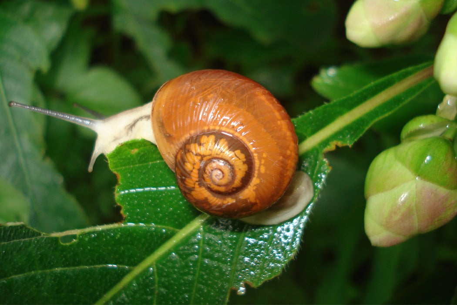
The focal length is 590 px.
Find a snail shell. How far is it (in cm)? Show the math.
Location: (225, 141)
Opposite edges: (172, 79), (276, 200)
Apparent size = √((276 - 172)² + (200 - 79)²) = 160 px
Actual size ≈ 2.6 cm
Depth = focal length · actual size / apparent size = 590 · 2.6 / 160 = 9.6 cm
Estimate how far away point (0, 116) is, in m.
0.124
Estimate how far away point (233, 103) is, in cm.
9.7
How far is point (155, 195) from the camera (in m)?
0.103
